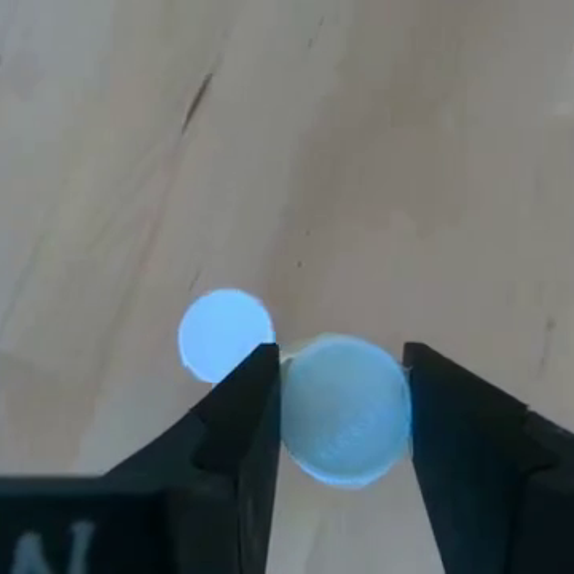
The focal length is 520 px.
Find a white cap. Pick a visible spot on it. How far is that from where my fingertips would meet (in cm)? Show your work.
Where the fingertips would meet: at (338, 371), depth ≈ 10.9 cm
White cap: at (346, 407), depth ≈ 9.4 cm
Forward = object depth - fingertip depth = 9.4 - 10.9 = -1.5 cm
Right of the fingertips ≈ 0.0 cm
Down from the fingertips ≈ 0.4 cm
Straight-line distance = √(forward² + right² + down²) = √((-1.5)² + 0.0² + 0.4²) = 1.6 cm
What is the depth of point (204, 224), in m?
0.211
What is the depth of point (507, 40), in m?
0.223
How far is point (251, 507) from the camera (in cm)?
7.0
